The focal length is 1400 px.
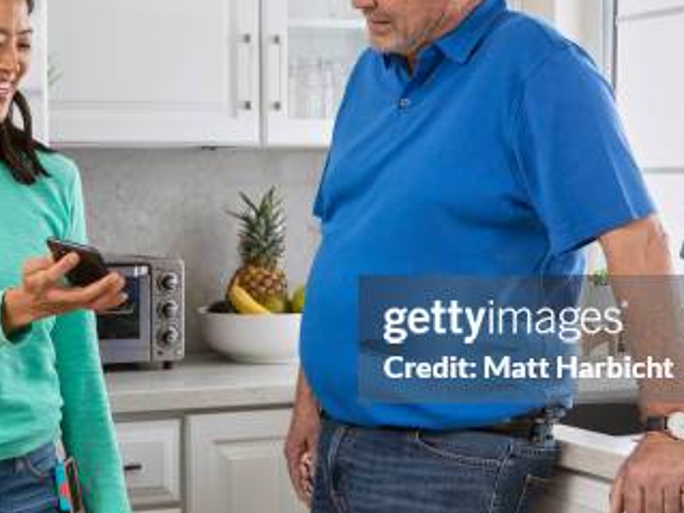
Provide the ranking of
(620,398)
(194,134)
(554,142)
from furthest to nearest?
1. (194,134)
2. (620,398)
3. (554,142)

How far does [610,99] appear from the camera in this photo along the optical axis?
5.64ft

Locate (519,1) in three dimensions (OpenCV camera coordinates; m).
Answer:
(0.41, -0.59, 3.25)

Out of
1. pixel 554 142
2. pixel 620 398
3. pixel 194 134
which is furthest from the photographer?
pixel 194 134

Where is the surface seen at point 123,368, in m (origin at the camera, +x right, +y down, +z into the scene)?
(-0.46, 0.23, 2.92)

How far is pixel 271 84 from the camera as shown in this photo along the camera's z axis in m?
3.02

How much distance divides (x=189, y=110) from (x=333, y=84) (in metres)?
0.38

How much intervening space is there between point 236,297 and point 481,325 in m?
1.42

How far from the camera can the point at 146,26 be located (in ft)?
9.41

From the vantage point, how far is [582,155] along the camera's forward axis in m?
1.66

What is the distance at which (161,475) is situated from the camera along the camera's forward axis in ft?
8.77

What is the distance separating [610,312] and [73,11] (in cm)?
122

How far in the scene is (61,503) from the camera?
178 centimetres

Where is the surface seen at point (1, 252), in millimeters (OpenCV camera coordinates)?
(-432, -5, 1749)

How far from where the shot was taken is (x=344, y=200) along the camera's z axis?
1.91 meters

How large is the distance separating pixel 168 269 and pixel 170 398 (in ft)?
1.10

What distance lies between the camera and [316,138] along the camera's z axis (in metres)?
3.10

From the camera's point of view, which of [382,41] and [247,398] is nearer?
[382,41]

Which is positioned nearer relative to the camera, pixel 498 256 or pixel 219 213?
pixel 498 256

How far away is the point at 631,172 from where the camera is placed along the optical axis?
1.68m

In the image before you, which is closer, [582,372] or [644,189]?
[644,189]

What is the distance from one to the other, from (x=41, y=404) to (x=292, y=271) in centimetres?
174

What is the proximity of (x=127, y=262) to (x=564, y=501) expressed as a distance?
120 cm
